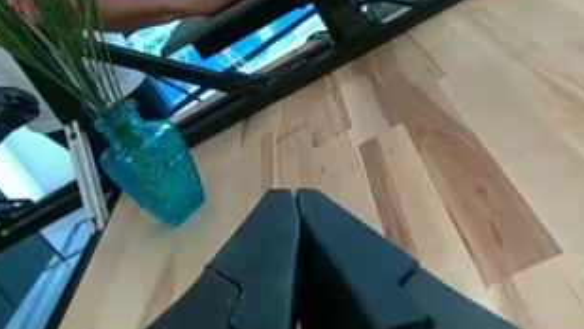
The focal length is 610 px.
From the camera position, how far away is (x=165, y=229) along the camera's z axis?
0.626 metres

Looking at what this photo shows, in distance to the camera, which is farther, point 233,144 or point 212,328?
point 233,144

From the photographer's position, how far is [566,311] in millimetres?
308

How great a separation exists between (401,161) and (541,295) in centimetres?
19.3

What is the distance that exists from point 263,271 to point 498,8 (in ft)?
2.134

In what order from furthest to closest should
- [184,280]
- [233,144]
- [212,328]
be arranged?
[233,144] → [184,280] → [212,328]

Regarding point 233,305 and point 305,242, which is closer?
point 233,305

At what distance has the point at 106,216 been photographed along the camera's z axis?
2.433 ft

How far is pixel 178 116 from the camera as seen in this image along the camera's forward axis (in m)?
0.878

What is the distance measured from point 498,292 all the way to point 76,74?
15.20 inches

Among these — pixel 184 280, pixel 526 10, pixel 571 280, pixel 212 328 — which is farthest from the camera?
pixel 526 10

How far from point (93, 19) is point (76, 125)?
0.952 feet

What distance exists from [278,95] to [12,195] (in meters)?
0.505

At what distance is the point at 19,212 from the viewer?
2.902 feet

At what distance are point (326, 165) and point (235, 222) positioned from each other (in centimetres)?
9.7

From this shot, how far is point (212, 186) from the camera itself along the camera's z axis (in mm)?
657

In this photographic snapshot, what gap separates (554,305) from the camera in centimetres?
31.5

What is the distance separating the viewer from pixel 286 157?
619 millimetres

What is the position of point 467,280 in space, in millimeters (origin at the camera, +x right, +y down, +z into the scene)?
(97, 64, 357)

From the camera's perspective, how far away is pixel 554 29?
0.551m

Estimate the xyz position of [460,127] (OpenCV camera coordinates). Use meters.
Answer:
(0.132, -0.030, 0.497)

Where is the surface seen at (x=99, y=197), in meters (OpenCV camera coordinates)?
(-0.240, 0.041, 0.750)

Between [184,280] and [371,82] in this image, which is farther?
[371,82]
